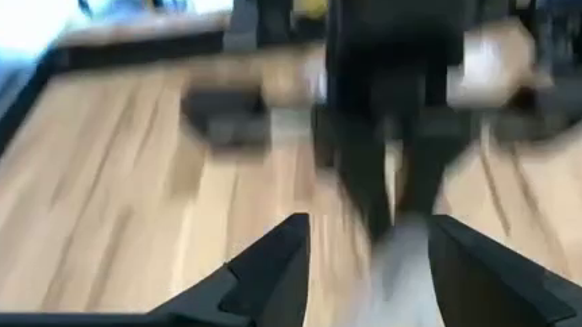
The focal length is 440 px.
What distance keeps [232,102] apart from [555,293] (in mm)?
149

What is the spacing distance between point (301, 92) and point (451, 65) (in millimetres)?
414

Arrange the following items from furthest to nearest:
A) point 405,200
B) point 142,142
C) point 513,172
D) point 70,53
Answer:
point 70,53, point 142,142, point 513,172, point 405,200

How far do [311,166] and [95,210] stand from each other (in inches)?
9.60

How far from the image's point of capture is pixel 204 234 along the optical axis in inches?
17.93

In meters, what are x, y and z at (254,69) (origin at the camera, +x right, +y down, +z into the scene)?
(-0.052, -0.137, 0.647)

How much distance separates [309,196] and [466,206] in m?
0.160

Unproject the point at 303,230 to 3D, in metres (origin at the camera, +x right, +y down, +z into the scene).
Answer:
(0.003, 0.014, 0.094)

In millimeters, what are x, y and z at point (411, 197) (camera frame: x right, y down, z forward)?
(52, 15, 184)

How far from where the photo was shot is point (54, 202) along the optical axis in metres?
0.525

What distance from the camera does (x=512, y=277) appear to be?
67 mm

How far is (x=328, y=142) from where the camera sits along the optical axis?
0.185 m

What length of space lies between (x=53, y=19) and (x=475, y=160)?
9.437 feet

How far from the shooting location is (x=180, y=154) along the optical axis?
54.6cm

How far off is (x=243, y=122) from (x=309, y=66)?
0.461m

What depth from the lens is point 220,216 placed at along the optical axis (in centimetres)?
46.7

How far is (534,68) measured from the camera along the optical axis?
54.3 centimetres

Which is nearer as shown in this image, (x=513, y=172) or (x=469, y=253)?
(x=469, y=253)

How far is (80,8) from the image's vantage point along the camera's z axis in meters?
2.719

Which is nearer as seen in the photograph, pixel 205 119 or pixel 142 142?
pixel 205 119

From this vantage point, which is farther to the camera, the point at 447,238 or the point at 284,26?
the point at 284,26

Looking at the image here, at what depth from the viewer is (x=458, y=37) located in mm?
147

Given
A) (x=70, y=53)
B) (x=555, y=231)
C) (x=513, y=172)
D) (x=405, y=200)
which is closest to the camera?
(x=405, y=200)
